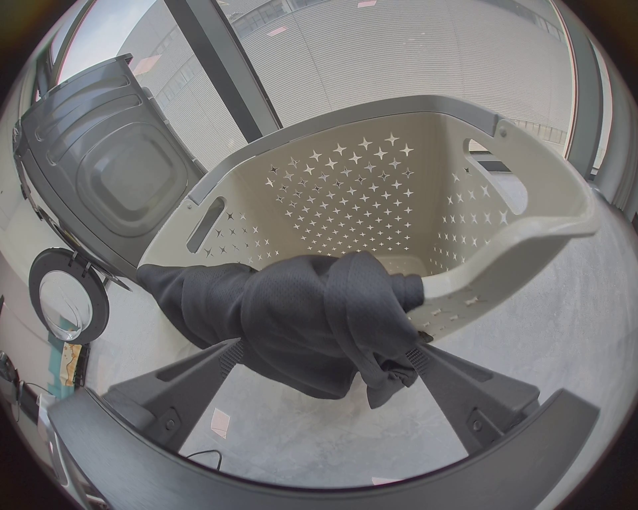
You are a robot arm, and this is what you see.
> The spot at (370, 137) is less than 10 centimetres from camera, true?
no
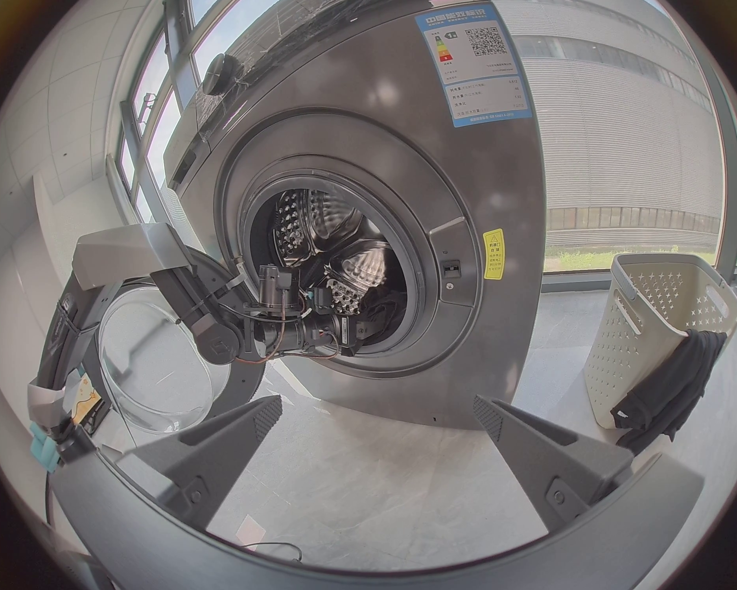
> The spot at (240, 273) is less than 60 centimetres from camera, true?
yes
